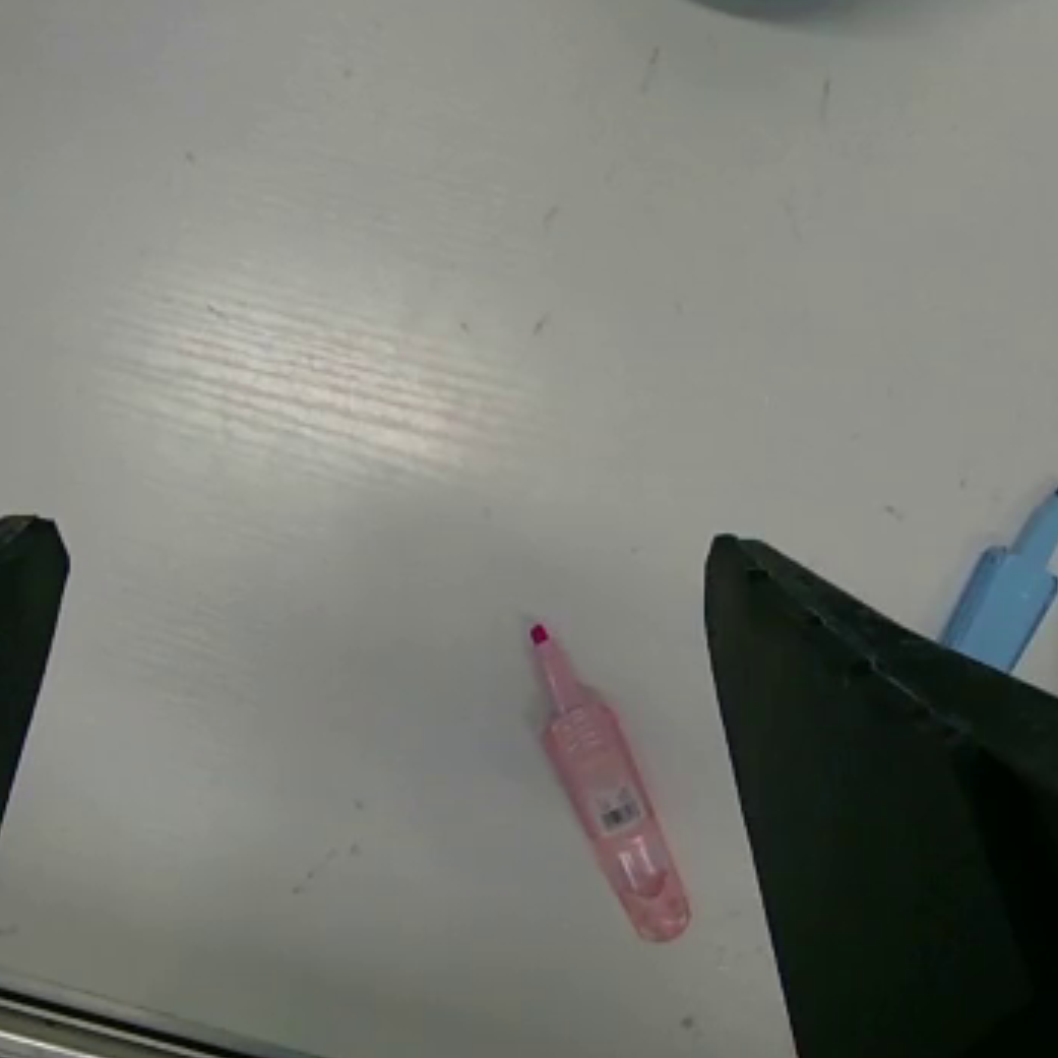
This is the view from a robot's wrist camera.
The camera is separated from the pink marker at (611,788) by 41.2 centimetres.
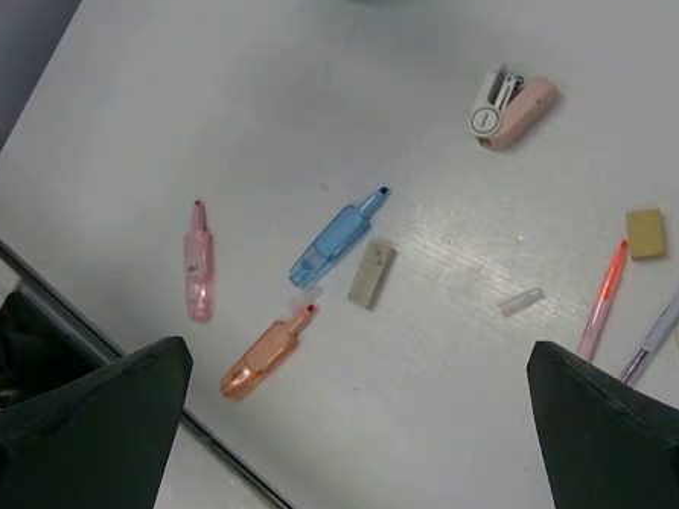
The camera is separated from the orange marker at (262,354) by 51.3 centimetres.
